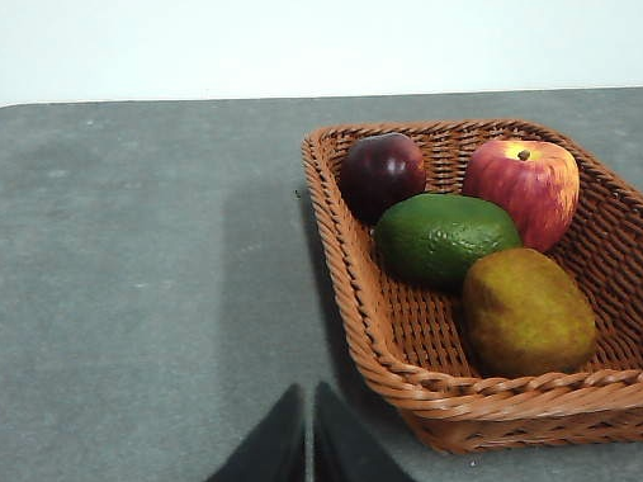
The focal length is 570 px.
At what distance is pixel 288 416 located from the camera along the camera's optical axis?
0.341 feet

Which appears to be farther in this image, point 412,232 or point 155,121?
point 155,121

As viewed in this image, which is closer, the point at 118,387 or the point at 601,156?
the point at 118,387

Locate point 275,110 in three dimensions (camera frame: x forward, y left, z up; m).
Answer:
(0.673, 0.053, 0.151)

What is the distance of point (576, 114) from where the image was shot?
0.680 m

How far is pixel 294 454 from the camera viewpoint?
9.5 cm

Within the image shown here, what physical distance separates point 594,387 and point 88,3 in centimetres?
62.9

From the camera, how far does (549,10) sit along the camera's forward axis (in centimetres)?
71.8

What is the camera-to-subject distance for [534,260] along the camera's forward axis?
286 mm

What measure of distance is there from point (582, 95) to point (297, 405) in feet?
2.470

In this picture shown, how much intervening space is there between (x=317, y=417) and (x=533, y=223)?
0.919ft

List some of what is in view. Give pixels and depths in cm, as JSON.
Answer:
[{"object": "golden oval fruit", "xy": [526, 313], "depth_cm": 26.2}, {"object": "green fruit", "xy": [443, 235], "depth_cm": 31.7}, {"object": "brown wicker basket", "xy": [402, 376], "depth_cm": 21.4}, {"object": "dark red fruit", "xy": [381, 173], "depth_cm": 38.4}, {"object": "red-yellow apple", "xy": [524, 187], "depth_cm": 34.5}]

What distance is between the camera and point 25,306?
1.121 feet

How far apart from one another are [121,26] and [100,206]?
28.9cm

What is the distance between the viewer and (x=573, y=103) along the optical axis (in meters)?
0.719

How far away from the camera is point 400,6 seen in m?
0.686

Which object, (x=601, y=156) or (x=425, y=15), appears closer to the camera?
(x=601, y=156)

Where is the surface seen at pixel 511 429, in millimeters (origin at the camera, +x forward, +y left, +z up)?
(232, -76, -76)
